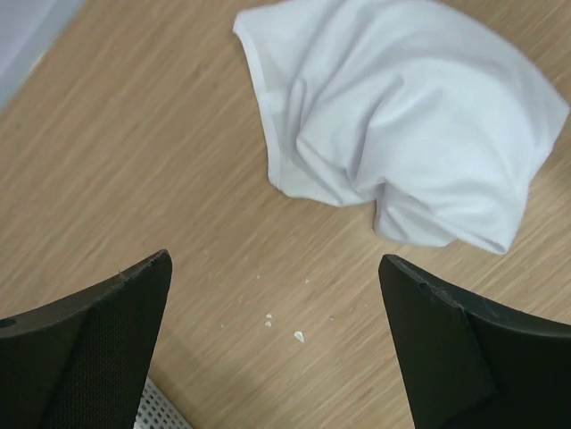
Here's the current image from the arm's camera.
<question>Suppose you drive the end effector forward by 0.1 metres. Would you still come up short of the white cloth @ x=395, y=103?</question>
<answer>Yes</answer>
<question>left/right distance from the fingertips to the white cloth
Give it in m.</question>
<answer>0.107 metres right</answer>
